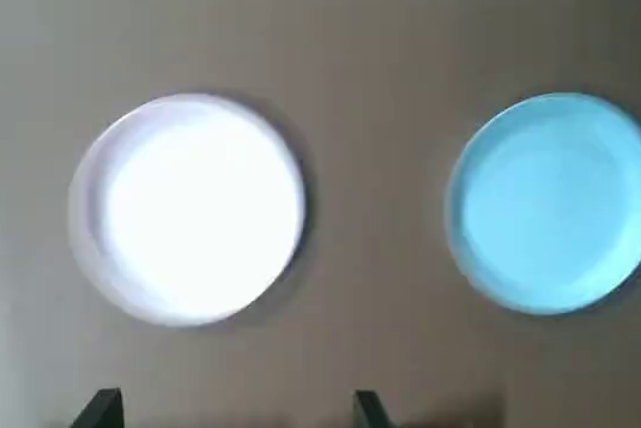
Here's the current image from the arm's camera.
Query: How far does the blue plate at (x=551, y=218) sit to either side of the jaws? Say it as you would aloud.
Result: Right: two hundred sixty-four millimetres
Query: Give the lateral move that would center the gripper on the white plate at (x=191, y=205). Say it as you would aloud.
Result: Left: fifty-eight millimetres
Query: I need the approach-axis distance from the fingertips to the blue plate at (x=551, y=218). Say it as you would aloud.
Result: Two hundred sixty-five millimetres
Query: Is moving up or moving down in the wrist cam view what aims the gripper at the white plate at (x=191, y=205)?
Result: Up
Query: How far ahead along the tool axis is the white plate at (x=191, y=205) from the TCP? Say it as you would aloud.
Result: Two hundred fifty-five millimetres
